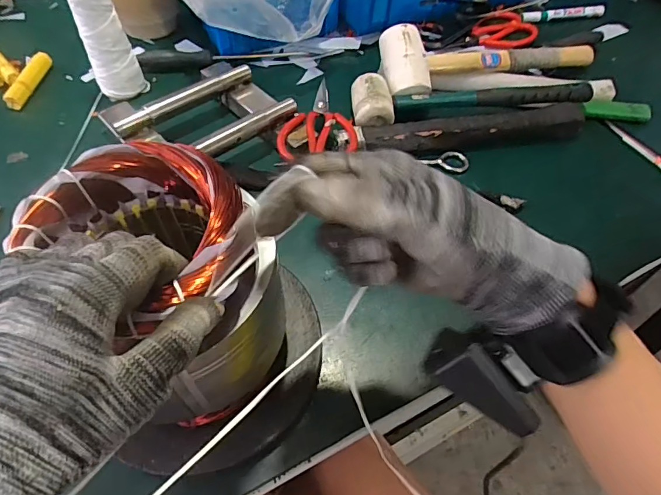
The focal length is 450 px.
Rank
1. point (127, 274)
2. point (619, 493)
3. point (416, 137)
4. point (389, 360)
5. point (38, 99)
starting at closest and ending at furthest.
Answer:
point (127, 274)
point (619, 493)
point (389, 360)
point (416, 137)
point (38, 99)

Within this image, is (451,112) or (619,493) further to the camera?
(451,112)

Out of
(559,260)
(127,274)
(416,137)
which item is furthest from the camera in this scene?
(416,137)

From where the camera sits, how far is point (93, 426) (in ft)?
0.58

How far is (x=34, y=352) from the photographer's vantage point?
17.5 cm

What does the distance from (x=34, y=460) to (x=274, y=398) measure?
0.677 feet

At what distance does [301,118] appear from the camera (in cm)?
52.6

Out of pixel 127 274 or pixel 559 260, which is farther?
pixel 559 260

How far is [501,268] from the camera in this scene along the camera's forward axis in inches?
8.50

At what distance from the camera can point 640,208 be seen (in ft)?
1.53

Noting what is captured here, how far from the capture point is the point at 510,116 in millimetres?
526

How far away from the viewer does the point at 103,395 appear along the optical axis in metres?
0.18

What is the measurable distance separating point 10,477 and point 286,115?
1.438 ft

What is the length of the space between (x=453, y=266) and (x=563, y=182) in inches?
14.04

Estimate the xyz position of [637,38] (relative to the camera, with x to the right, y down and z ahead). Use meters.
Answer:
(0.491, -0.335, 0.723)

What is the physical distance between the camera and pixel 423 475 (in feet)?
3.23

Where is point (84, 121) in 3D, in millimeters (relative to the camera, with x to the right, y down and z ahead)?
(-307, -158, 565)

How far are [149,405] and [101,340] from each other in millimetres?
34

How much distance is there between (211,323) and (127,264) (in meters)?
0.05

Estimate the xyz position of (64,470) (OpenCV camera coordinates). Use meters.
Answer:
(-0.101, 0.085, 0.172)

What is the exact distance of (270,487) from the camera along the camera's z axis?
33.8 centimetres

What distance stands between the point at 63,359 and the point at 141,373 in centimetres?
3.1
